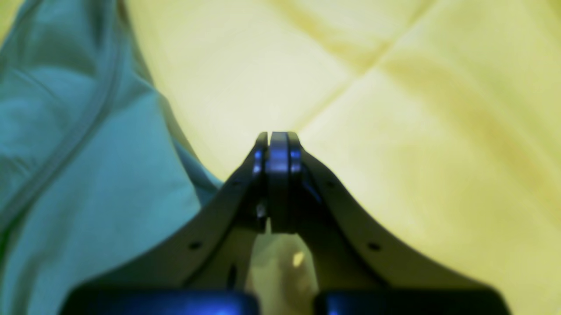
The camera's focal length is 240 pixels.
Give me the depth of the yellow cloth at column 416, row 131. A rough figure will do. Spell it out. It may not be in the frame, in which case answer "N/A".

seventeen centimetres

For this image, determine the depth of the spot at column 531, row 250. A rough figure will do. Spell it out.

sixteen centimetres

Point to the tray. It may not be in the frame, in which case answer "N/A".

N/A

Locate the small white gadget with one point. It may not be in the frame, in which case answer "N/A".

N/A

